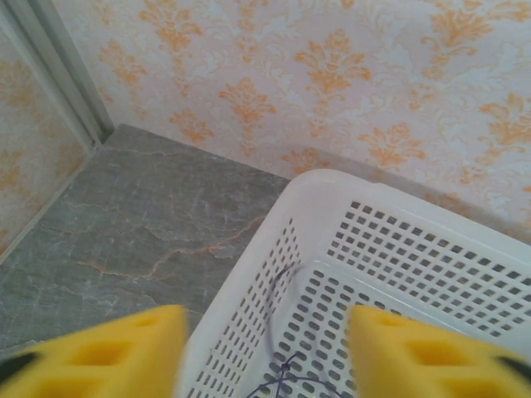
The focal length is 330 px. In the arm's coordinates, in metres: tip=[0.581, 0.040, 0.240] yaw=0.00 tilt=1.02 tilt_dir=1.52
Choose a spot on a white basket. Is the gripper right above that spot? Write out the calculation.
White basket: pixel (351, 240)
Where the gripper would land: (250, 377)
Offset right in the image ≈ 0.091 m
Offset up in the image ≈ 0.109 m
Image right, in the arm's axes = (cos(yaw), sin(yaw)) = (cos(0.00), sin(0.00)) = (1.000, 0.000)
Image up, in the arm's axes = (-sin(yaw), cos(yaw)) = (0.000, 1.000)
Move = offset right × image right + offset up × image up = 0.091 × (1.000, 0.000) + 0.109 × (0.000, 1.000) = (0.091, 0.109) m
Target = tip + move = (0.581, 0.040) + (0.091, 0.109) = (0.672, 0.149) m
Length of the move = √(0.091² + 0.109²) = 0.142 m
Lined up (within 0.02 m)? 0.142 ≥ 0.02, so no
